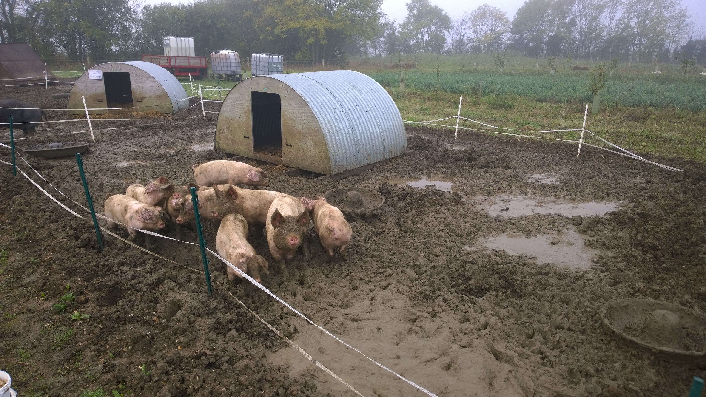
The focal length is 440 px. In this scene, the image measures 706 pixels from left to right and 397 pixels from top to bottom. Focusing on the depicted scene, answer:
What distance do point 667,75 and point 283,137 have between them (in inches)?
1240

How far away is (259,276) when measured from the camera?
4867mm

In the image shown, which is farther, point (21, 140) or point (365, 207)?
point (21, 140)

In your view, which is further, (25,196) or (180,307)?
(25,196)

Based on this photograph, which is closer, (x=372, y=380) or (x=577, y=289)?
(x=372, y=380)

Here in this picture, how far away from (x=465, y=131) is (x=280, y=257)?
10953 millimetres

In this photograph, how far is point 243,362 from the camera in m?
3.83

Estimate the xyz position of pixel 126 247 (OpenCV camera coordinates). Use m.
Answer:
(-3.09, 0.66, 5.94)

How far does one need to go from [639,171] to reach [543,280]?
6.54 m

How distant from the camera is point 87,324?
4270 mm

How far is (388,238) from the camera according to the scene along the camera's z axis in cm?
643

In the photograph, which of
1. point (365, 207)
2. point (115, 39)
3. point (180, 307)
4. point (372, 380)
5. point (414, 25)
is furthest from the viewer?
point (414, 25)

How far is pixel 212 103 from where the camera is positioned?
68.4 ft

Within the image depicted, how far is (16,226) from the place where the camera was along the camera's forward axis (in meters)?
6.49

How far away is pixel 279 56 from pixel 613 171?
33305 millimetres

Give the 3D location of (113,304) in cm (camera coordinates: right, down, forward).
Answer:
(-265, 118, 481)

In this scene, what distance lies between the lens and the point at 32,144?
12.0 m

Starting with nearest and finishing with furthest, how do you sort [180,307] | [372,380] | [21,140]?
1. [372,380]
2. [180,307]
3. [21,140]

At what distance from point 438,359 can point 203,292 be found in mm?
2662

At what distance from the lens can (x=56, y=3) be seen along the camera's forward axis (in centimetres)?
3859

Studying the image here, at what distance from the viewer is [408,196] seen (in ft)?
27.0

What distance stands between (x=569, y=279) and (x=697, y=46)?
47.1m

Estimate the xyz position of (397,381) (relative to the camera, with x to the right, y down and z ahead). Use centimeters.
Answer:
(38, 154, 367)
